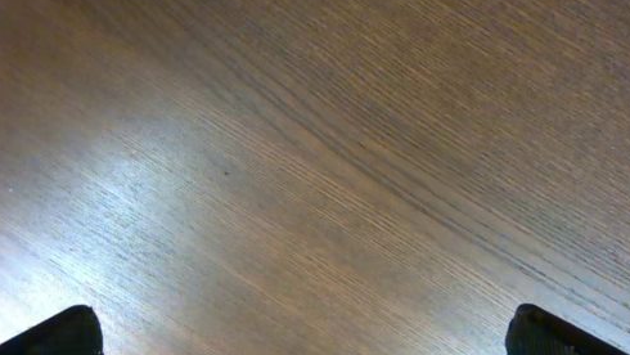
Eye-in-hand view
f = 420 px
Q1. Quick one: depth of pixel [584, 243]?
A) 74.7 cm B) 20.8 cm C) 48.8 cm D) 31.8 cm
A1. B

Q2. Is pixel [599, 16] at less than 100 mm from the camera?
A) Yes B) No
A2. B

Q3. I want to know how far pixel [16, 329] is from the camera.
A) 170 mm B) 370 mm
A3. B

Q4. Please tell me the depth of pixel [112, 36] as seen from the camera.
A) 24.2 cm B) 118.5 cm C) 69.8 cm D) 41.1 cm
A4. A

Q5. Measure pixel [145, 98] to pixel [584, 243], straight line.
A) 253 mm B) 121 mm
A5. A

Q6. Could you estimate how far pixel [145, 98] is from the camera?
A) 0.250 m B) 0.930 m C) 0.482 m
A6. A

